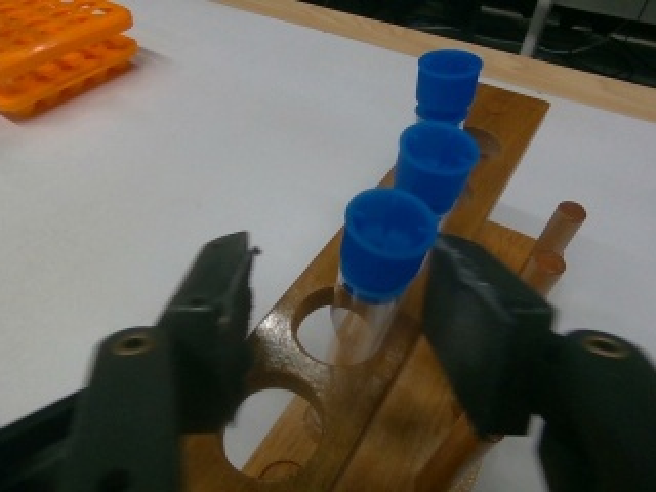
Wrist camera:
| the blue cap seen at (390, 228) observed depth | 2.7in |
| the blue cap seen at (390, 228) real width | 0.5in |
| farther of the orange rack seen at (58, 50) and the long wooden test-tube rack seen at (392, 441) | The orange rack |
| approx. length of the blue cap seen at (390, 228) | 0.7in |
